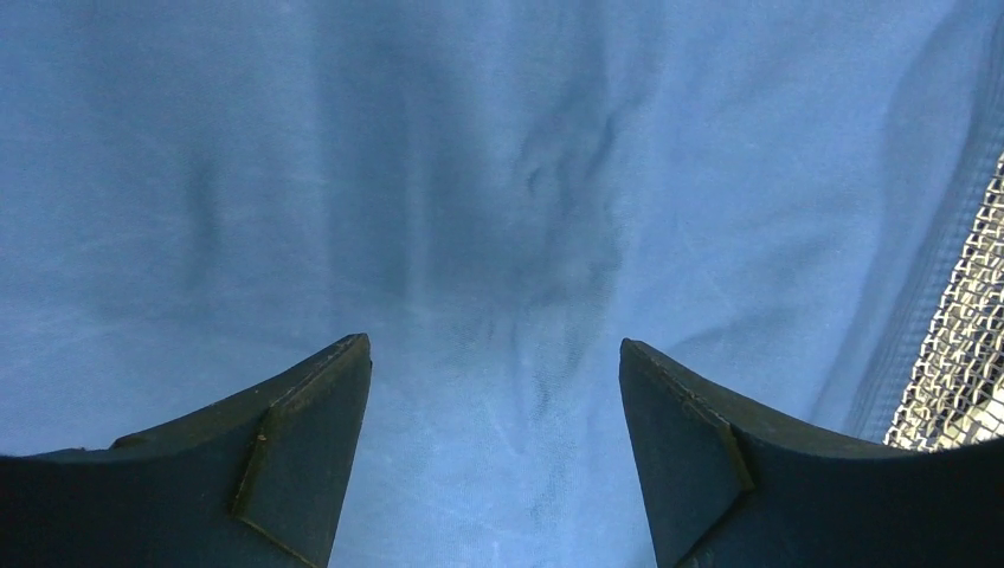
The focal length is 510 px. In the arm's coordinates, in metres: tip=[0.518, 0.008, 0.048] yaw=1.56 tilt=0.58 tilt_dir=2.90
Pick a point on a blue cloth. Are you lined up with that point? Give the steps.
Blue cloth: pixel (514, 182)
Spot straight below the gripper: (483, 319)
Error right in the picture ≈ 0.011 m
Error up in the picture ≈ 0.046 m
Picture right, in the arm's axes = (cos(yaw), sin(yaw)) = (cos(1.56), sin(1.56)) = (0.011, 1.000)
Picture up, in the arm's axes = (-sin(yaw), cos(yaw)) = (-1.000, 0.011)
Move = error right * picture right + error up * picture up = 0.011 * (0.011, 1.000) + 0.046 * (-1.000, 0.011) = (-0.046, 0.012) m
Goal = tip + move = (0.518, 0.008) + (-0.046, 0.012) = (0.472, 0.020) m
Length of the move = sqrt((-0.046)^2 + 0.012^2) = 0.048 m
Lined up (within 0.02 m)? 0.048 >= 0.02, so no
